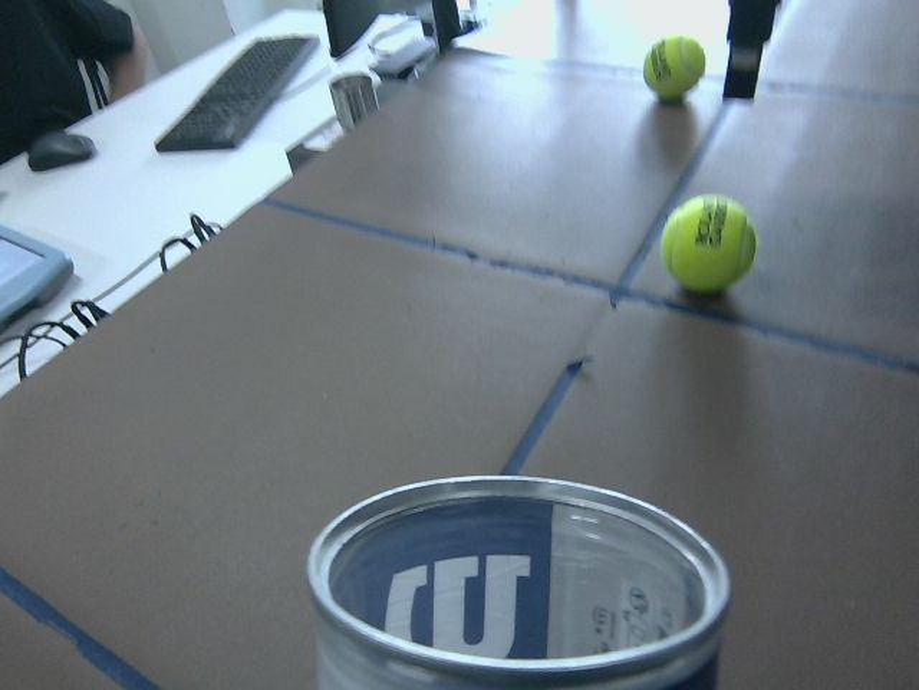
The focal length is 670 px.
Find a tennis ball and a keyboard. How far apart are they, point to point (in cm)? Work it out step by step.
Tennis ball: pixel (710, 233), depth ≈ 48.7 cm
Keyboard: pixel (231, 107), depth ≈ 114.5 cm
Gap across the image ≈ 66.2 cm
Depth gap = 114.5 - 48.7 = 65.8 cm
Straight-line distance = √(gap across the image² + depth gap²) = √(66.2² + 65.8²) = 93.3 cm
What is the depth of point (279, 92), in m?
1.20
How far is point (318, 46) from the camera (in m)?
1.37
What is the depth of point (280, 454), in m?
0.45
